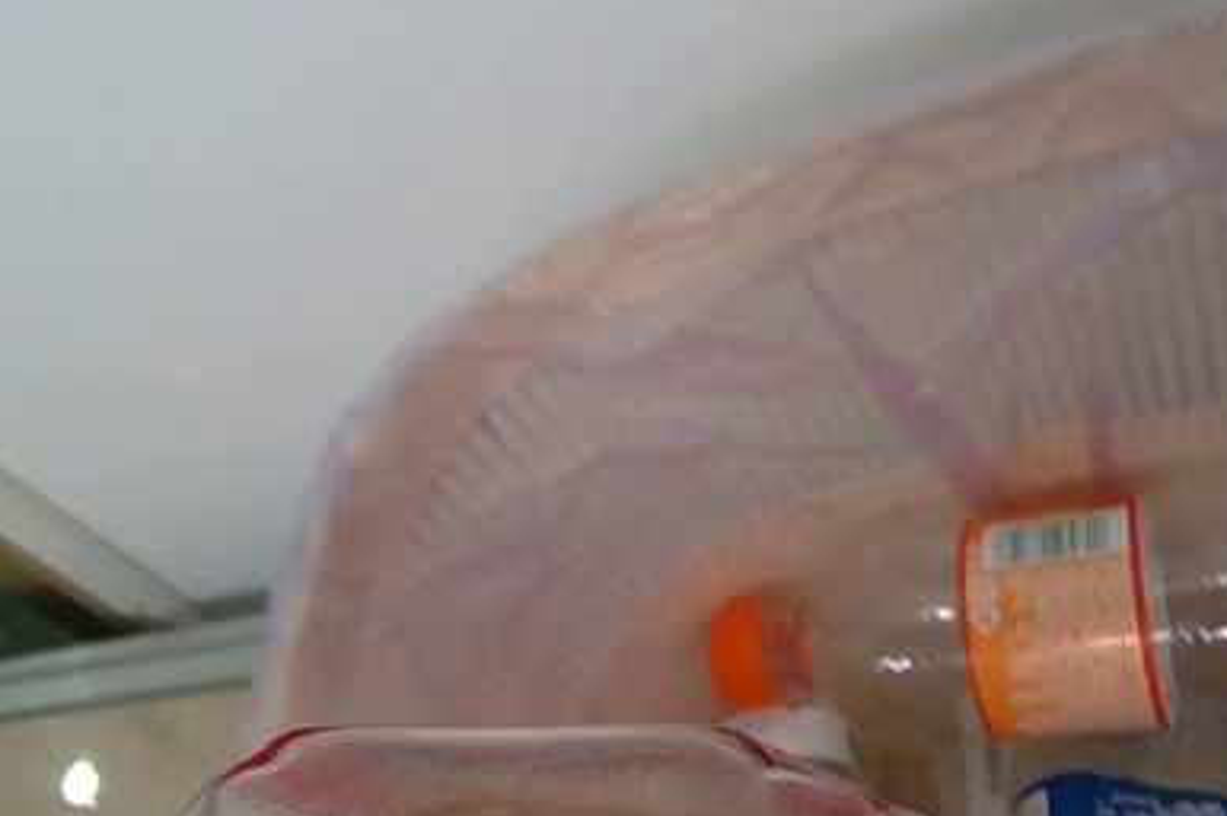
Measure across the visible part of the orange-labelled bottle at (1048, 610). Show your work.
Actual size ≈ 5.6 cm
Edges: (1038, 506), (1062, 735)
Size in the image = √((1062 - 1038)² + (735 - 506)²) = 230 px
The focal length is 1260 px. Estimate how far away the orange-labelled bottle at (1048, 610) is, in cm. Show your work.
Depth = focal length · actual size / size in the image = 1260 · 5.6 / 230 = 30.7 cm
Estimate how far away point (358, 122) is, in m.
0.48
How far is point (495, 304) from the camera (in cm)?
27.3
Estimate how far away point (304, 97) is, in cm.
47.1
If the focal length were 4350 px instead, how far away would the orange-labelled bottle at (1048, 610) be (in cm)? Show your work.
Depth = focal length · actual size / size in the image = 4350 · 5.6 / 230 = 105.9 cm
